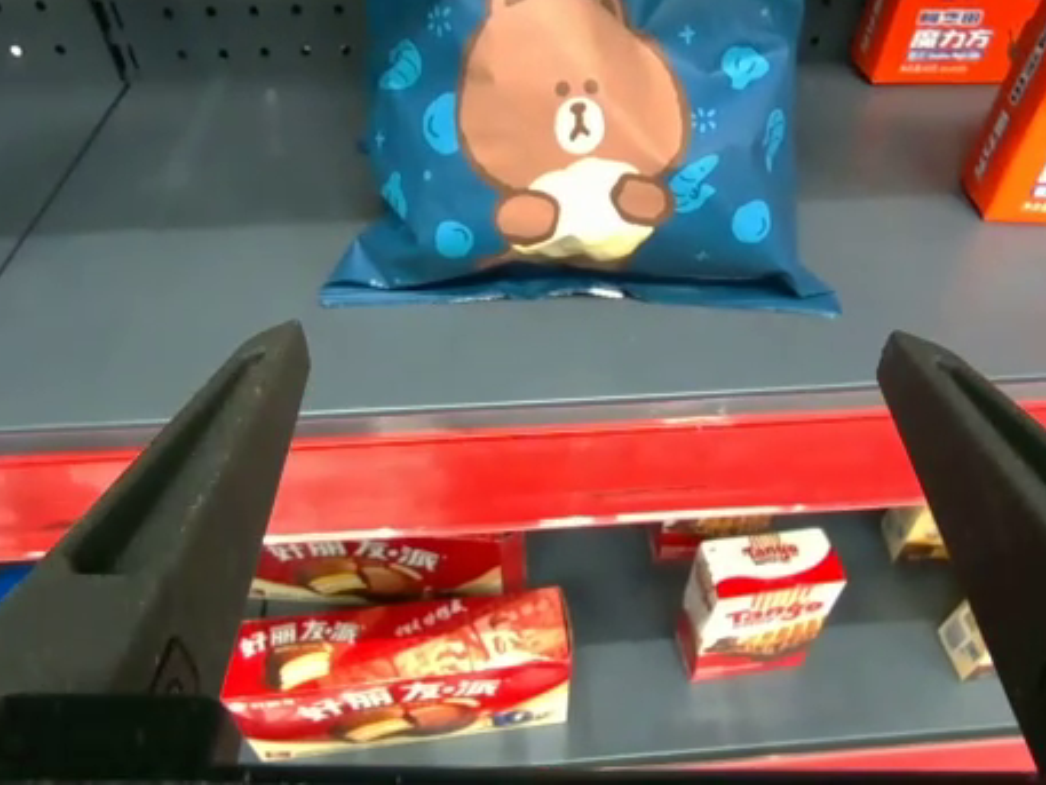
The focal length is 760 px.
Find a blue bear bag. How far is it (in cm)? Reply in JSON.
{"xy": [582, 133], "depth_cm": 25.4}
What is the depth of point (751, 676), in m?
0.591
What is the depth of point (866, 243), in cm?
33.3
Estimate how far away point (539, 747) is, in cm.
55.1
